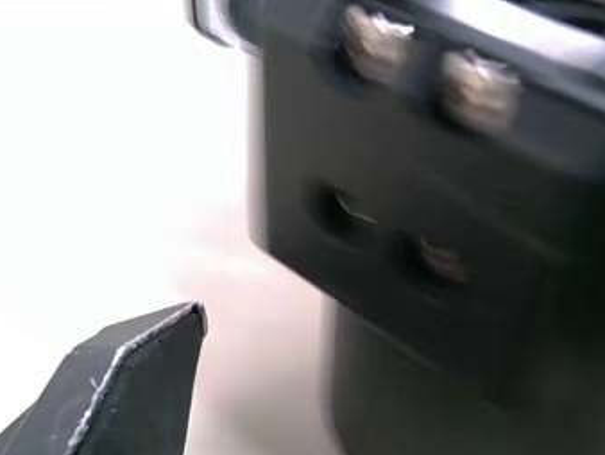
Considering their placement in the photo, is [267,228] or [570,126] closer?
[570,126]

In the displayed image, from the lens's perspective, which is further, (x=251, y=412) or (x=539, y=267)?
(x=251, y=412)

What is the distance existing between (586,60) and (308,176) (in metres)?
0.029

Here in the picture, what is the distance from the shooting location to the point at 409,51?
6.2cm

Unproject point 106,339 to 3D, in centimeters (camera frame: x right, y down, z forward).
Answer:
(-2.2, 1.3, 8.1)

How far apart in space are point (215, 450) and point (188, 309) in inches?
0.99

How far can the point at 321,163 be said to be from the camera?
0.237 feet

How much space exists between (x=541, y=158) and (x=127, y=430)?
4.9 centimetres

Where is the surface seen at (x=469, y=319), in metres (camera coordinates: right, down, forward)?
(0.017, 0.009, 0.068)

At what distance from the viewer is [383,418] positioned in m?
0.094

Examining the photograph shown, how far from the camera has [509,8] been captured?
0.066 metres

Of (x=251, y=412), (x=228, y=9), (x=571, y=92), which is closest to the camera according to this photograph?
(x=571, y=92)

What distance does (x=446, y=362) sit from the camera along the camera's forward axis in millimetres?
72

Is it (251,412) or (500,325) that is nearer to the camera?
(500,325)

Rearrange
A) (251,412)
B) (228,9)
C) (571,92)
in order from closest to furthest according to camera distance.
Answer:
(571,92) → (228,9) → (251,412)

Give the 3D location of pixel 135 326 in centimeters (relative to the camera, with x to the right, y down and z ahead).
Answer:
(-1.9, 1.2, 8.4)

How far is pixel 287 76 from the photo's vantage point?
7.4cm

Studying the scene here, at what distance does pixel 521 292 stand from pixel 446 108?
1.9 centimetres

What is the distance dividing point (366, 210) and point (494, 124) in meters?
0.016

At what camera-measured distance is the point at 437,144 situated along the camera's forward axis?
0.063m

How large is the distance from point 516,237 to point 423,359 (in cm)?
1.8

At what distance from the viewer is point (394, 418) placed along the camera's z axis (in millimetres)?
92

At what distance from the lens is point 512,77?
0.058 metres
